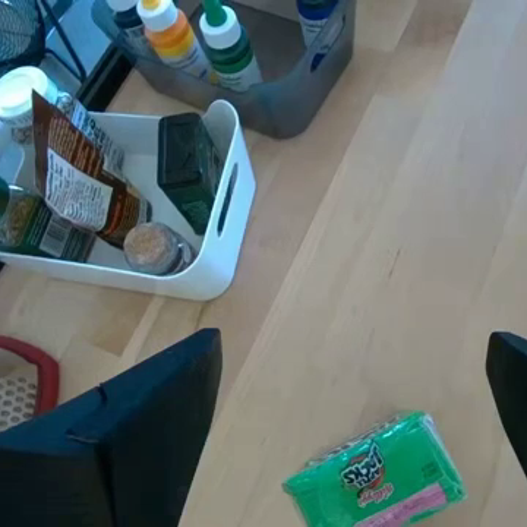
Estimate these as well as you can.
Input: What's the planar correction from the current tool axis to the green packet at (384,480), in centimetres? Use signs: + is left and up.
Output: [-3.4, -15.8]
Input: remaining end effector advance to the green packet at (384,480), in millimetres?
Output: 123
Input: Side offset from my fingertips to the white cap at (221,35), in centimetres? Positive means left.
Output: 7.7
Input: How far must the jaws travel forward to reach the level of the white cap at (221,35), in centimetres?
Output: 30.0
